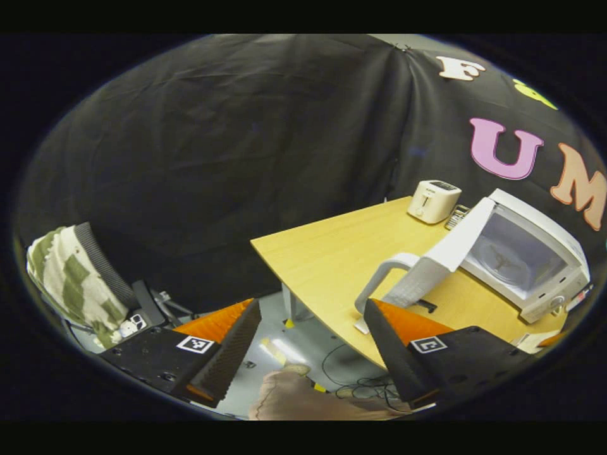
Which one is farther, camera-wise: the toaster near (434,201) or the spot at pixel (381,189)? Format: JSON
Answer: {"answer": "spot at pixel (381,189)"}
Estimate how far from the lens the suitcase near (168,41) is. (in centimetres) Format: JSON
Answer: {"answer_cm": null}
